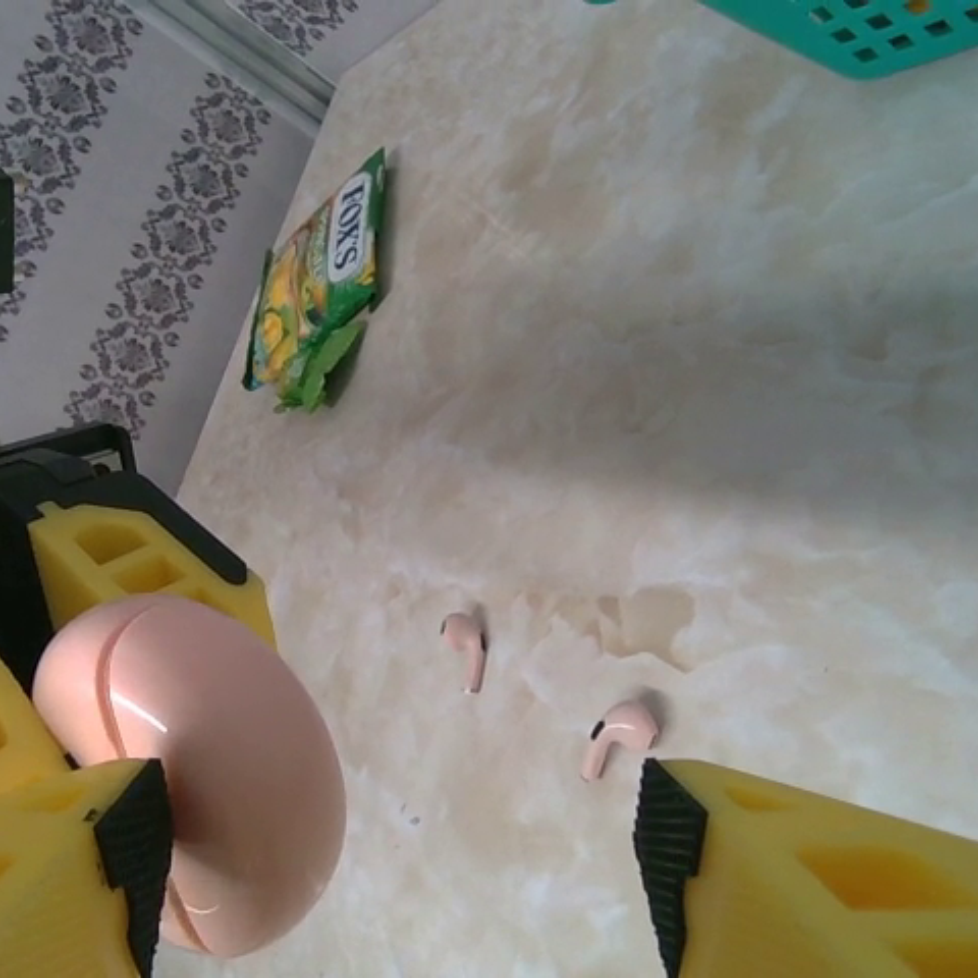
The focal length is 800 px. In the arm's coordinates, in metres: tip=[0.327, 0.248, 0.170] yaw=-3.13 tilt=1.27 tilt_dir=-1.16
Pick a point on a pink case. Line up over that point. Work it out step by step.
Pink case: pixel (190, 785)
Spot straight below the gripper: (966, 921)
Gap right in the picture ≈ -0.013 m
Gap up in the picture ≈ 0.000 m
Picture right, in the arm's axes = (cos(yaw), sin(yaw)) = (cos(-3.13), sin(-3.13)) = (-1.000, -0.012)
Picture up, in the arm's axes = (-sin(yaw), cos(yaw)) = (0.012, -1.000)
Move = gap right × picture right + gap up × picture up = -0.013 × (-1.000, -0.012) + 0.000 × (0.012, -1.000) = (0.013, 0.000) m
Target = tip + move = (0.327, 0.248) + (0.013, 0.000) = (0.340, 0.248) m
Distance to move = √(0.013² + 0.000²) = 0.013 m
Lined up to begin with (within 0.02 m)? 0.013 < 0.02, so yes
